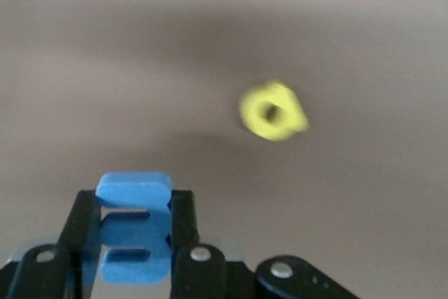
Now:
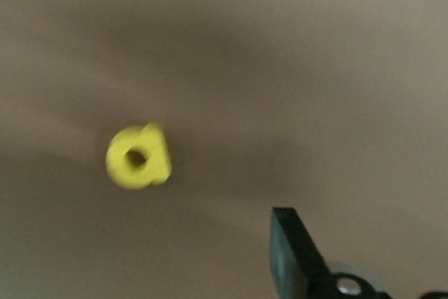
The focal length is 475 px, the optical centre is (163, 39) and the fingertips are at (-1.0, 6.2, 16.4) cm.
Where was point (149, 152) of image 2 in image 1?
[279, 104]
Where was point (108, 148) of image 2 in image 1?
[241, 110]
